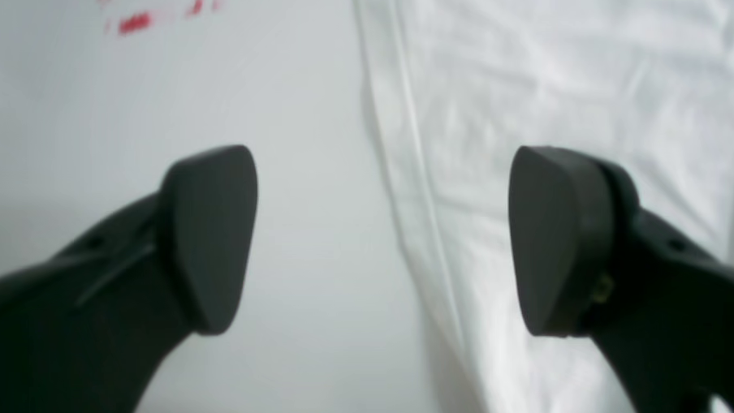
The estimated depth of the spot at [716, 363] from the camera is 5.8 cm.
